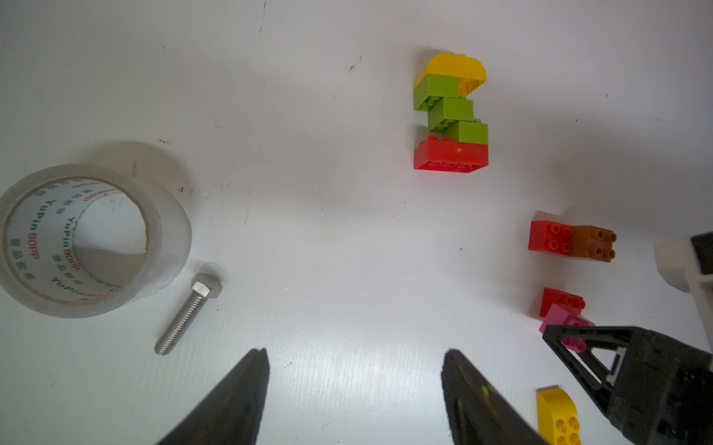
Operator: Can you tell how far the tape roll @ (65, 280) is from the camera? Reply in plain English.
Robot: About 17.9 cm.
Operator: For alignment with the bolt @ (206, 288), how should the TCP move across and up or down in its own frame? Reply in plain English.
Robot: Move the gripper 11.8 cm left and 4.5 cm down.
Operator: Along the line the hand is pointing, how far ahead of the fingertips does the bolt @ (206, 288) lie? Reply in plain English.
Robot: That'd be 9.1 cm.
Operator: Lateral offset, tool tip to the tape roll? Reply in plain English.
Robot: About 21.0 cm left, I think.
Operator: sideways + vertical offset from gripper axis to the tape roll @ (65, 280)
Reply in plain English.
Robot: Move 21.0 cm left and 2.8 cm down.
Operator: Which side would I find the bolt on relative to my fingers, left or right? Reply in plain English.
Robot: For the bolt, it's left.
